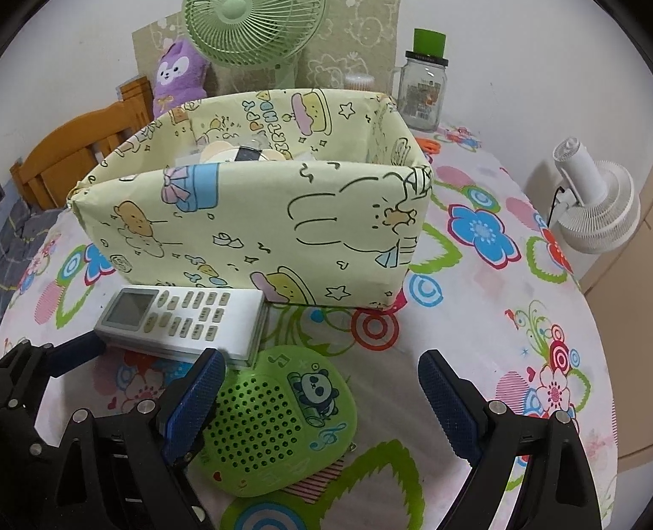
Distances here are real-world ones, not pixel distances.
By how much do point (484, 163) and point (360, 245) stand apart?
34.2 centimetres

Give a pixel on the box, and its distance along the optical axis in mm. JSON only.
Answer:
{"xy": [255, 232], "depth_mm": 108}

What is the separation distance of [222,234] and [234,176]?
32mm

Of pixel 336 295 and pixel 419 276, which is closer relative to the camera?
pixel 336 295

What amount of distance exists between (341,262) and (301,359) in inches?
2.21

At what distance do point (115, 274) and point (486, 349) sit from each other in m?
0.300

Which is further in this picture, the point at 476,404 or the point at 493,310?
the point at 493,310

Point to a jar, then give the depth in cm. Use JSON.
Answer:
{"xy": [422, 92], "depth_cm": 33.1}

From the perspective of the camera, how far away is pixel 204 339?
4.71 inches

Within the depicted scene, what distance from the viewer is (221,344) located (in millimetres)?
119

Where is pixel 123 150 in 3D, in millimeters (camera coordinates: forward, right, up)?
(133, -145, 86)

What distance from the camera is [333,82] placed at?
1.489 ft

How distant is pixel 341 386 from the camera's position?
124 mm

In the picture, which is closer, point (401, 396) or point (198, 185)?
point (198, 185)

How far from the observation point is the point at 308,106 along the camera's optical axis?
19.3 centimetres

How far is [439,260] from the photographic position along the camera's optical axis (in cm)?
19.0

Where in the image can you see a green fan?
(255, 24)

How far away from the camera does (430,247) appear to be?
0.199 meters

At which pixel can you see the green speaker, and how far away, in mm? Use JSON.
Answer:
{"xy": [277, 422], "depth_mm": 110}

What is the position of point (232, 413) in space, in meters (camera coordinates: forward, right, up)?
(0.111, -0.048, -0.075)

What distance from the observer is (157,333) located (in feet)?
0.390
